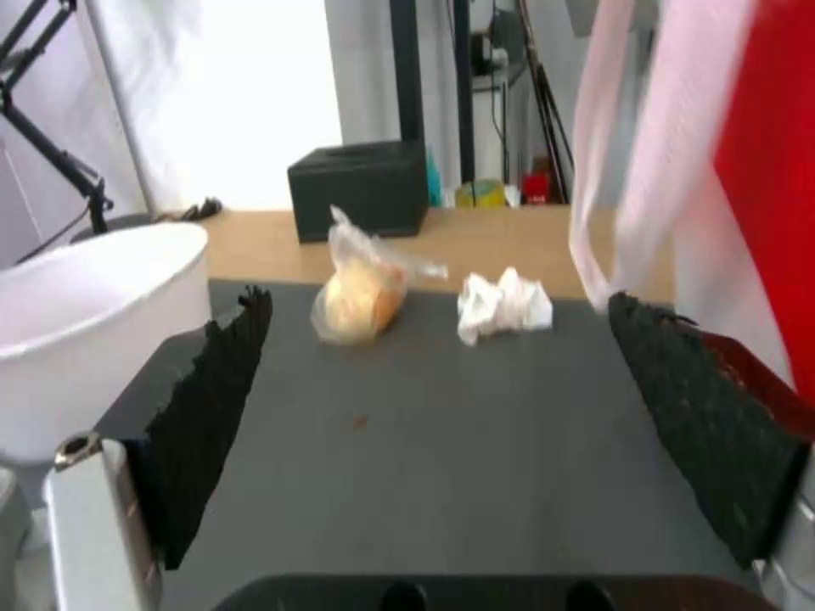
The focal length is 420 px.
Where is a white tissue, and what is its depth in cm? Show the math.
Position in the image: (516, 304)
Edges: (458, 312), (545, 292)
Size in pixels = sqrt((545 - 458)^2 + (312 - 292)^2) = 89 px
Actual size ≈ 8.9 cm
Distance = focal length * actual size / size in pixels = 420 * 8.9 / 89 = 42.0 cm
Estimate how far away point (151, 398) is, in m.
0.077
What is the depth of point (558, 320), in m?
0.416
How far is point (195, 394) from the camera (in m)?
0.085
